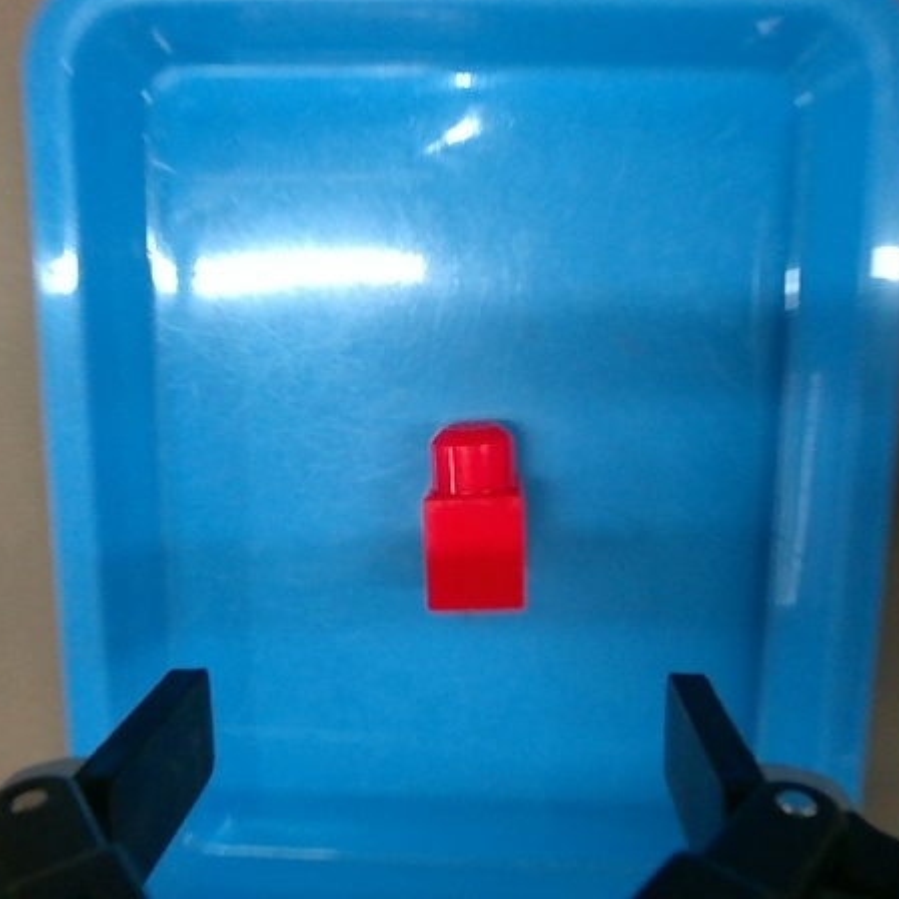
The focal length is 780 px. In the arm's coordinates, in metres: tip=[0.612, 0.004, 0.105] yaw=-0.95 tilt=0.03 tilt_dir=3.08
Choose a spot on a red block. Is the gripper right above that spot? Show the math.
Red block: at (473, 507)
Where the gripper would land: (459, 596)
Error right in the image: about 0.004 m
Error up in the image: about 0.028 m
Image right, in the arm's axes = (cos(yaw), sin(yaw)) = (cos(-0.95), sin(-0.95)) = (0.582, -0.813)
Image up, in the arm's axes = (-sin(yaw), cos(yaw)) = (0.813, 0.582)
Move = error right * image right + error up * image up = 0.004 * (0.582, -0.813) + 0.028 * (0.813, 0.582) = (0.025, 0.013) m
New position = tip + move = (0.612, 0.004) + (0.025, 0.013) = (0.637, 0.017) m
Length of the move = sqrt(0.025^2 + 0.013^2) = 0.028 m
Lined up (within 0.02 m)? 0.028 >= 0.02, so no
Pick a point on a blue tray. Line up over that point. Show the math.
Blue tray: at (367, 199)
Where the gripper would land: (459, 596)
Error right in the image: about -0.029 m
Error up in the image: about 0.126 m
Image right, in the arm's axes = (cos(yaw), sin(yaw)) = (cos(-0.95), sin(-0.95)) = (0.582, -0.813)
Image up, in the arm's axes = (-sin(yaw), cos(yaw)) = (0.813, 0.582)
Move = error right * image right + error up * image up = -0.029 * (0.582, -0.813) + 0.126 * (0.813, 0.582) = (0.086, 0.097) m
New position = tip + move = (0.612, 0.004) + (0.086, 0.097) = (0.698, 0.101) m
Length of the move = sqrt(0.086^2 + 0.097^2) = 0.130 m
Already lined up (within 0.02 m)? 0.130 >= 0.02, so no
